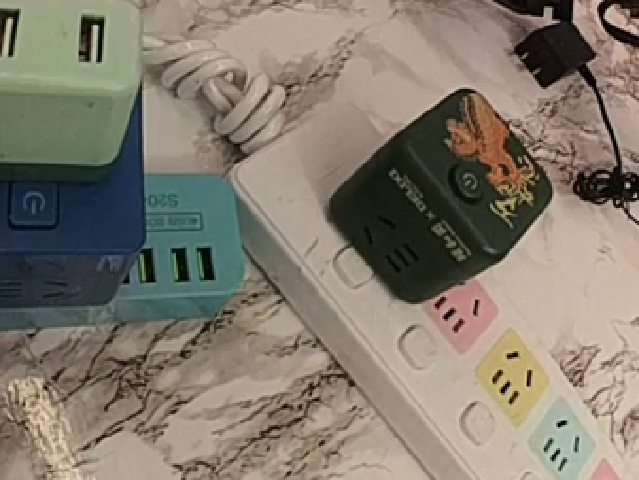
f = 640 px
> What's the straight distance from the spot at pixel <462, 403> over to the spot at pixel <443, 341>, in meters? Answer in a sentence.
My estimate is 0.027 meters.
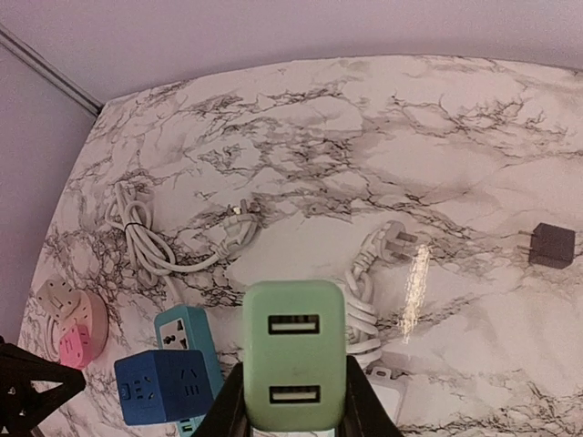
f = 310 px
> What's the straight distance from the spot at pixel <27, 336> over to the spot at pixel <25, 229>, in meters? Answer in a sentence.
My estimate is 0.245 meters.
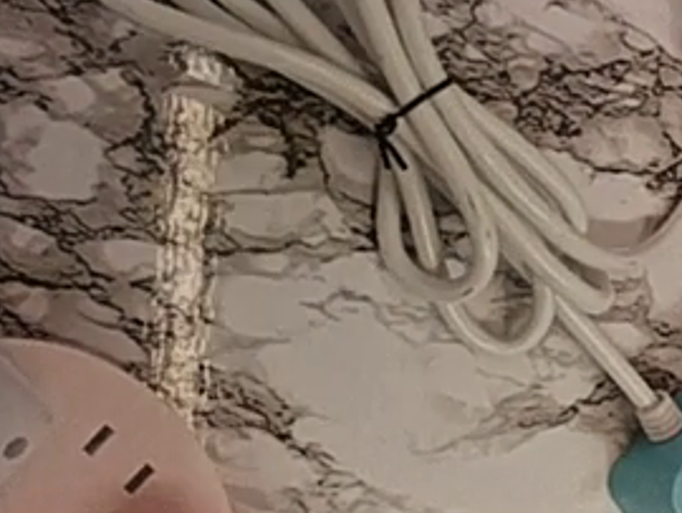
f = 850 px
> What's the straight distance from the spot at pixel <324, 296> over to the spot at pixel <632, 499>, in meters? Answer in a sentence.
My estimate is 0.116 meters.
